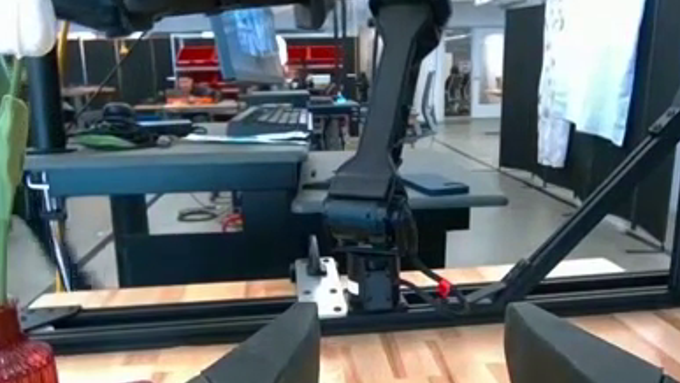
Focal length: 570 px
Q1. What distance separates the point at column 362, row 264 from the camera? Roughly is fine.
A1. Around 59 centimeters.

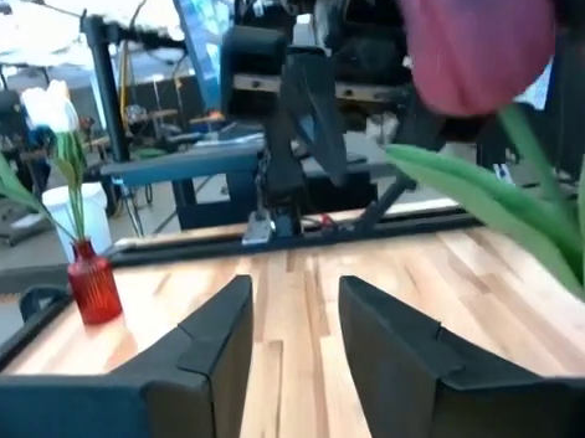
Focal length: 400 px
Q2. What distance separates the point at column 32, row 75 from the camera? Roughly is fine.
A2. Around 453 centimeters.

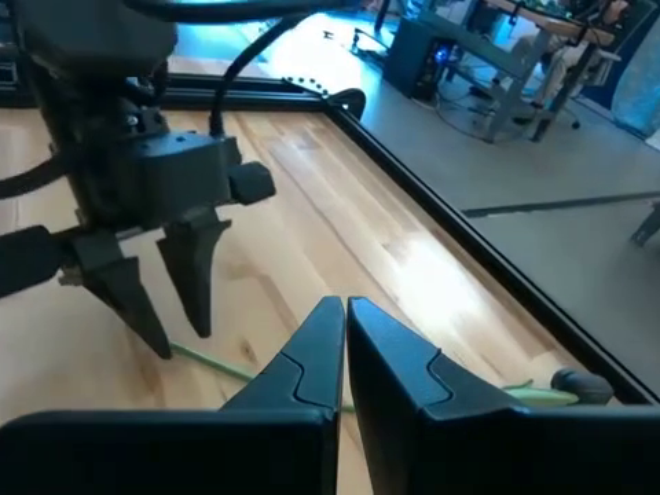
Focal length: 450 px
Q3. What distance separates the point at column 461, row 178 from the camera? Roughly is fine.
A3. Around 258 centimeters.

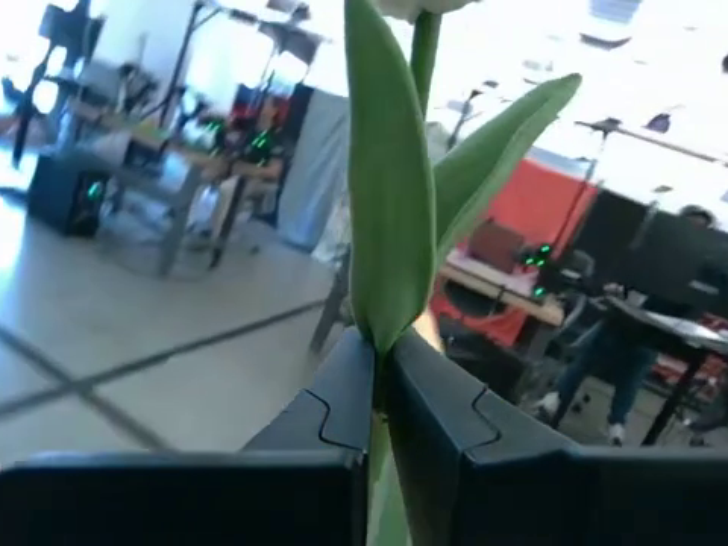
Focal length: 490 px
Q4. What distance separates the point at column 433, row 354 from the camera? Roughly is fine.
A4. Around 9 centimeters.

